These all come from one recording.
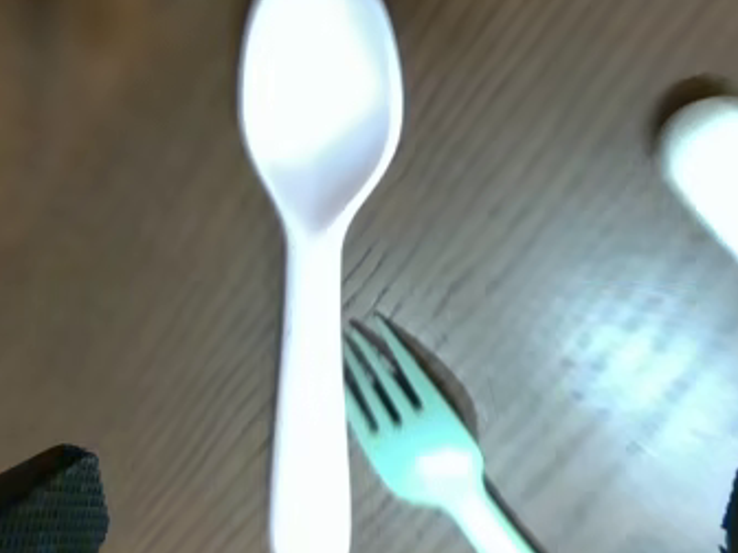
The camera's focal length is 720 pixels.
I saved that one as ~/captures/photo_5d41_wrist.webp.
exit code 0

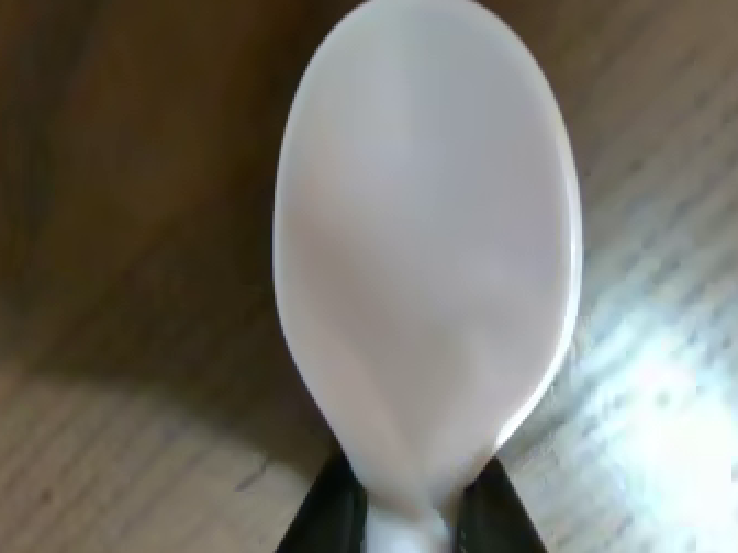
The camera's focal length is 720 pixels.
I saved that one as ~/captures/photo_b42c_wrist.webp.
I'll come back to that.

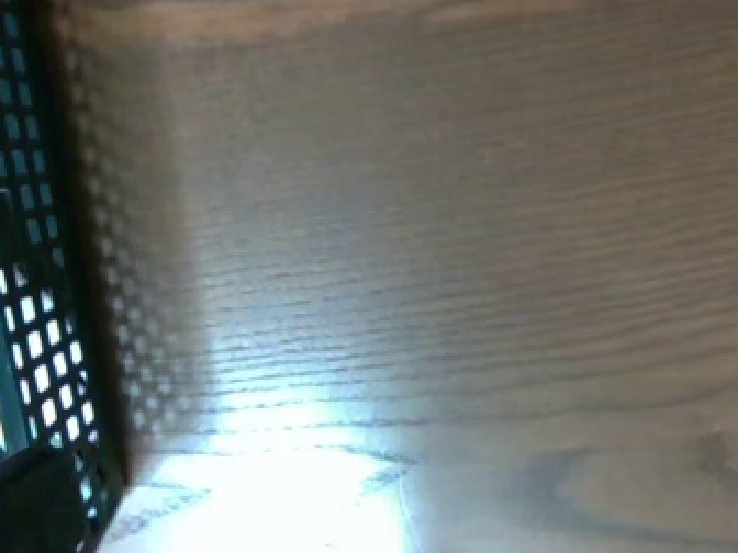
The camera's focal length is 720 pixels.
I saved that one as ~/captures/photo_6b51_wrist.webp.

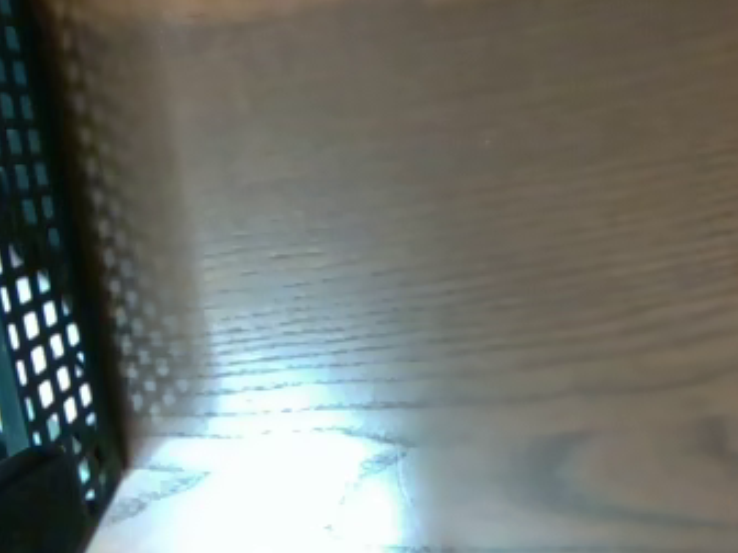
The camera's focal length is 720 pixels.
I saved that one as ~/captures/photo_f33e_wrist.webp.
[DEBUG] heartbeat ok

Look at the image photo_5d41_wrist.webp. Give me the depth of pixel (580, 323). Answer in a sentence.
It's about 169 mm away.
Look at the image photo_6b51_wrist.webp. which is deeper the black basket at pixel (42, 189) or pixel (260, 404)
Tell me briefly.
Pixel (260, 404), I'd say.
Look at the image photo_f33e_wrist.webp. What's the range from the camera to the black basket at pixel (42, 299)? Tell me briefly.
About 251 mm from the camera.
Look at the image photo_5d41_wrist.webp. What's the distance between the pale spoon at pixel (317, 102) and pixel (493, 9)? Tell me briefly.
About 40 mm apart.
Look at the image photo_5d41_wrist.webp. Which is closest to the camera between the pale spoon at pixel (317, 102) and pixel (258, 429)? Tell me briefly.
Closer: the pale spoon at pixel (317, 102)
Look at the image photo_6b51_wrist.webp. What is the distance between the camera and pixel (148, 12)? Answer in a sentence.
That's 277 mm.
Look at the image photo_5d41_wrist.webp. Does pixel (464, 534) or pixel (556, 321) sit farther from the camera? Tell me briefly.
Farther: pixel (464, 534)
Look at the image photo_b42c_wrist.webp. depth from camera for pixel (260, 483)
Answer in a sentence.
It's about 99 mm away.
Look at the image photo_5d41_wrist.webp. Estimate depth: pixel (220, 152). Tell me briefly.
152 mm or so.
